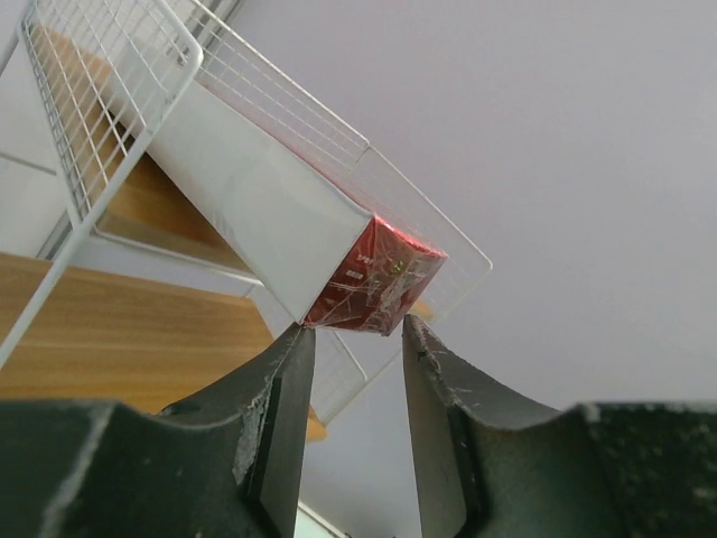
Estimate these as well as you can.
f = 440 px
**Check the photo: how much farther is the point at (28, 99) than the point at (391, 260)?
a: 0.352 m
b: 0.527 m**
a

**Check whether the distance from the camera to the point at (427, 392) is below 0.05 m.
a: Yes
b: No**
b

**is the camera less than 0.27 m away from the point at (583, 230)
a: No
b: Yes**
a

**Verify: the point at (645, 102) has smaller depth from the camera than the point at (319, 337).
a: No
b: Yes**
a

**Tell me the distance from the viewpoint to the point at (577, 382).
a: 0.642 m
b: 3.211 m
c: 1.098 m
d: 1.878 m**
a

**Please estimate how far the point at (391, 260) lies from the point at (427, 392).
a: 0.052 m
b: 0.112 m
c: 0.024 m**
a

